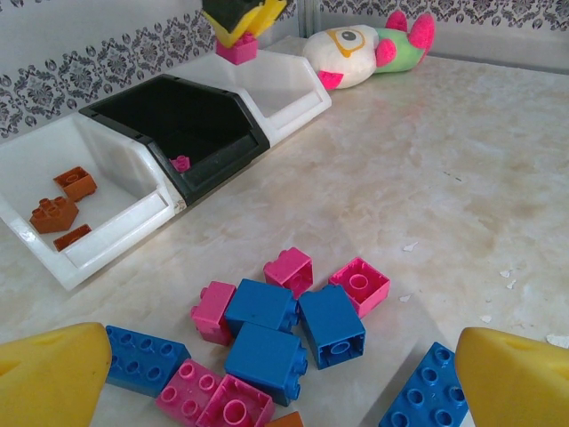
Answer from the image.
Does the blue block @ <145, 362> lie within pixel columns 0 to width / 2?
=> yes
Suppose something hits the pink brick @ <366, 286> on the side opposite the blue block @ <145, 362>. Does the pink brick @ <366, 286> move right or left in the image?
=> left
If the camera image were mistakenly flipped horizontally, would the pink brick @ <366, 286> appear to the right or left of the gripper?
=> left
